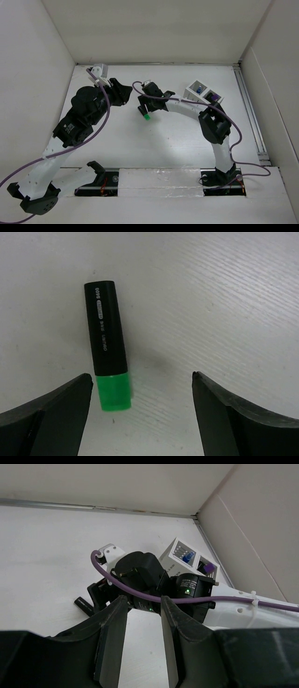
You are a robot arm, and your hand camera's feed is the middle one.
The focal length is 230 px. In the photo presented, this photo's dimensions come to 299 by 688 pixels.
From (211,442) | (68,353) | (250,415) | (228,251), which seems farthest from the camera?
(68,353)

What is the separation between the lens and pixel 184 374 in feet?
0.625

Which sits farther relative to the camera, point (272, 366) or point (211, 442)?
point (272, 366)

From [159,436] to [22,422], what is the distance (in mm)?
155

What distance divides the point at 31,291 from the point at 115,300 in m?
0.071

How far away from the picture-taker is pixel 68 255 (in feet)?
0.576

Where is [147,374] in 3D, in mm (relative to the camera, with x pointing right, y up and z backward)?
(-2, -26, -192)

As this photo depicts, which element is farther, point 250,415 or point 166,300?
point 166,300

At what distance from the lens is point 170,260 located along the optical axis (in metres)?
0.173

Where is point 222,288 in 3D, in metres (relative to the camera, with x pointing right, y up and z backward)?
(0.057, 0.043, -0.175)

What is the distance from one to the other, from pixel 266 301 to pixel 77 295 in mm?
150

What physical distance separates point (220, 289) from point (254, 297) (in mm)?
27

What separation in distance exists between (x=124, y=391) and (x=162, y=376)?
1.37 inches

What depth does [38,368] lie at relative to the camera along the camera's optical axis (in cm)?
19.6

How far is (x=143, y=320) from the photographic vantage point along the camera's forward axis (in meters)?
0.183

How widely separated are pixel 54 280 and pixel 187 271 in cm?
10.5

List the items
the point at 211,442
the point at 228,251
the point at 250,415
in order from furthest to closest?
the point at 228,251
the point at 211,442
the point at 250,415

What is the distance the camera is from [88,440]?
20.8 centimetres

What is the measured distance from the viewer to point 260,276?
0.564 feet

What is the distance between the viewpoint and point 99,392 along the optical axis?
182mm

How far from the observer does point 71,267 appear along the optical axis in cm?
17.7

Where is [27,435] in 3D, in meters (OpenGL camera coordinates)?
(-0.039, -0.029, -0.071)
